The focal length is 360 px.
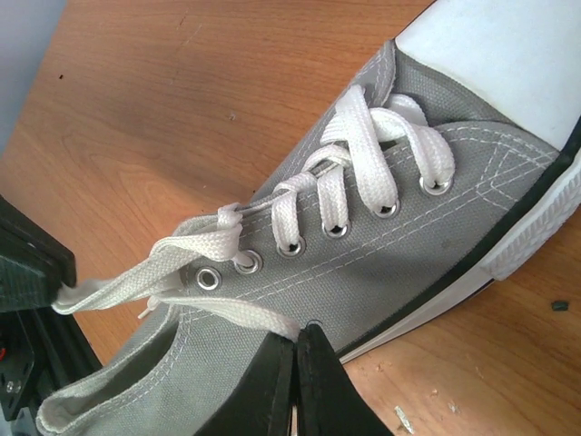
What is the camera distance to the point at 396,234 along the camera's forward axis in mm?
111

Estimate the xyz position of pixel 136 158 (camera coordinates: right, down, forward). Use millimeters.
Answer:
(-128, -49, 294)

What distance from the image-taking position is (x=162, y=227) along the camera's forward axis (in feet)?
0.828

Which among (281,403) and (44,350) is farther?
(44,350)

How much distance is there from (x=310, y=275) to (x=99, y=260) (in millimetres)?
241

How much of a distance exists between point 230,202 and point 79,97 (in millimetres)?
300

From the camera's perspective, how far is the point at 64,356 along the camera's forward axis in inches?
11.89

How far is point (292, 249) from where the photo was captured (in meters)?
0.119

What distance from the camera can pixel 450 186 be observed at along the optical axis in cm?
10.4

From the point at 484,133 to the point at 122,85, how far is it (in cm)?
34.1

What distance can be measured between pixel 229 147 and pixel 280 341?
170 millimetres

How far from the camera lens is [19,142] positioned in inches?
19.59

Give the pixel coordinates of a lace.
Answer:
(172, 257)

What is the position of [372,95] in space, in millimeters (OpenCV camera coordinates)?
(27, -41, 119)

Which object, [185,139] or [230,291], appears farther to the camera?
[185,139]

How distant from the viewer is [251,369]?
66 mm

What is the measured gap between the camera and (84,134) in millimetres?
366

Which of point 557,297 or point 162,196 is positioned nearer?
point 557,297
